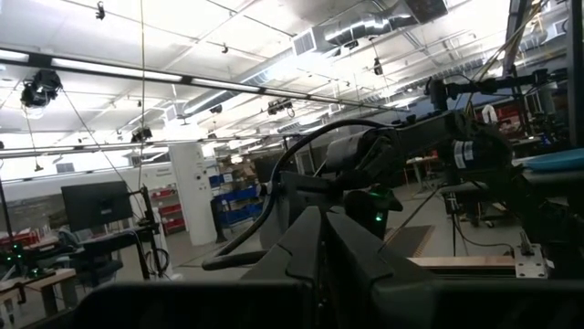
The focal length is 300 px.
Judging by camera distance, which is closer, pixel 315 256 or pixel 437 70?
pixel 315 256

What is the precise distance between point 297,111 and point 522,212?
5311mm

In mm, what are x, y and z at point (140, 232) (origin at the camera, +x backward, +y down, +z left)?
(-3097, 685, 1629)

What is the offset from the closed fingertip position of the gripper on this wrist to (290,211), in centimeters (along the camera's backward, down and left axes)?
(-15.6, 2.0, 1.4)

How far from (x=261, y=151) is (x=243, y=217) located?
4.373 ft

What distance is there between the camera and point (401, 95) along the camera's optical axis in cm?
530.2

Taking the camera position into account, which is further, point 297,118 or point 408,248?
point 297,118

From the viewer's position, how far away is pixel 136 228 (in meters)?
3.108

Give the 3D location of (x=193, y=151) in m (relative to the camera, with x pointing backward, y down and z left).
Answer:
(-5.516, -0.303, 1.880)

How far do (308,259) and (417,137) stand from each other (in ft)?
1.121

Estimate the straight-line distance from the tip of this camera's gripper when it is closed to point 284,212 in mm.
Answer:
164

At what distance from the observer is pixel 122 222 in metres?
3.163

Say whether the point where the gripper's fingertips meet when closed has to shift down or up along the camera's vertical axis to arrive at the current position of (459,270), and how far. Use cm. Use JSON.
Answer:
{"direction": "down", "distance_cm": 23.3}

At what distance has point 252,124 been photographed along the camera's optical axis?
231.10 inches

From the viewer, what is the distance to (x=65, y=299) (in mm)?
2362

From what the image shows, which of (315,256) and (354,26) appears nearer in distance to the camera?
(315,256)

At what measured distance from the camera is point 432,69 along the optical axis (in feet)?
17.115

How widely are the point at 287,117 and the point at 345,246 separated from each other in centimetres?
574.1

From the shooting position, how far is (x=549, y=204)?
505 mm

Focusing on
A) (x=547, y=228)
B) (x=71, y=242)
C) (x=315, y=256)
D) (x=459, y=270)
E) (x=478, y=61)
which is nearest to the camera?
(x=315, y=256)

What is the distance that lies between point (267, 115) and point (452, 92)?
16.352ft

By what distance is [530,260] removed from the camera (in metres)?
0.649

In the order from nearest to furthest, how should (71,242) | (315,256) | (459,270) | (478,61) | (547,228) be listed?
(315,256) → (547,228) → (459,270) → (71,242) → (478,61)

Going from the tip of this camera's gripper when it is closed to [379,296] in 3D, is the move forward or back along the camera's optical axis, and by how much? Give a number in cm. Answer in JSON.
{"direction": "back", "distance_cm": 5.4}

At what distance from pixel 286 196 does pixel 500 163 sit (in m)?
0.343

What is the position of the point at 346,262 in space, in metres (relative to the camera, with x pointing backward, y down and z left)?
(-0.075, 0.024, -0.013)

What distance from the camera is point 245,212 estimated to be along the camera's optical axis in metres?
5.279
